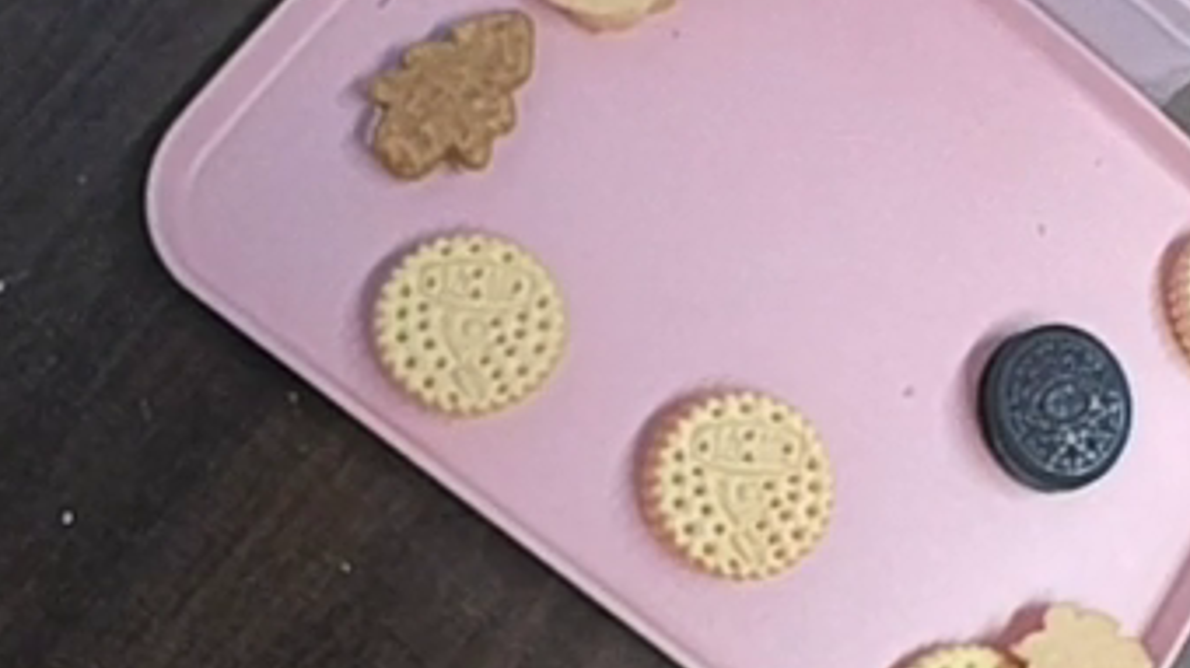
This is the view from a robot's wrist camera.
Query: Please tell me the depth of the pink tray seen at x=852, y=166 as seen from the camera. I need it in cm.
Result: ~31.1 cm.
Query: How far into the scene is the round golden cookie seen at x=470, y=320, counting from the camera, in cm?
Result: ~29.4 cm.
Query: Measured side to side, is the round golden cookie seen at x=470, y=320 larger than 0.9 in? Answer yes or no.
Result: Yes.
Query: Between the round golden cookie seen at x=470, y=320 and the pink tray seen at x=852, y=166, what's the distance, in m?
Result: ~0.118 m.
